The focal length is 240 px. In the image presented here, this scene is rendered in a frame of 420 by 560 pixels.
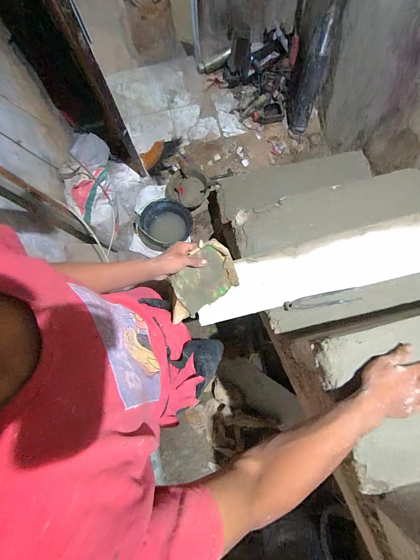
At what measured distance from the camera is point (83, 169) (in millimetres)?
1205

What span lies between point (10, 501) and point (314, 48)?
7.256 ft

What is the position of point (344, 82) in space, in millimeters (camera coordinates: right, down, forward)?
(796, -1170, 1448)

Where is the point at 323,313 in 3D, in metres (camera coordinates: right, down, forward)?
(0.348, 0.102, 0.752)

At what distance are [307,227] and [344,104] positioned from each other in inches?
40.75

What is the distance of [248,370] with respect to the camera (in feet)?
4.419

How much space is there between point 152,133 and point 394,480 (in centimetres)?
208.8

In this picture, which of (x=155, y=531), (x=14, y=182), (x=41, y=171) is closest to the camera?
(x=155, y=531)

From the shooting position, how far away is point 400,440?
463 millimetres

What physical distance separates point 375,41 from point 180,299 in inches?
65.36

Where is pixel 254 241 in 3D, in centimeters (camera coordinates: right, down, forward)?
(18.7, -16.1, 103.6)

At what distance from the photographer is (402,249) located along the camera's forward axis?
0.781 metres

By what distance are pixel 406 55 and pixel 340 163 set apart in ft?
1.568

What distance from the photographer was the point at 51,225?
119.9 centimetres

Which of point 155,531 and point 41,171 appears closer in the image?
point 155,531

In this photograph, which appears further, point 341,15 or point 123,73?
point 123,73

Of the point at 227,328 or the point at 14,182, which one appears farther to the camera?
the point at 227,328

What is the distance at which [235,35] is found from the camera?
5.681 ft

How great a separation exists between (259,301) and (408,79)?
1.292 m

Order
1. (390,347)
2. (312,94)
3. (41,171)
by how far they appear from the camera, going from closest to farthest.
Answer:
(390,347), (41,171), (312,94)

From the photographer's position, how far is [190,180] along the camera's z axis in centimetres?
161.2

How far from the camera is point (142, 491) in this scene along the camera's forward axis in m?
0.237

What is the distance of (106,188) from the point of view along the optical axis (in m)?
1.299
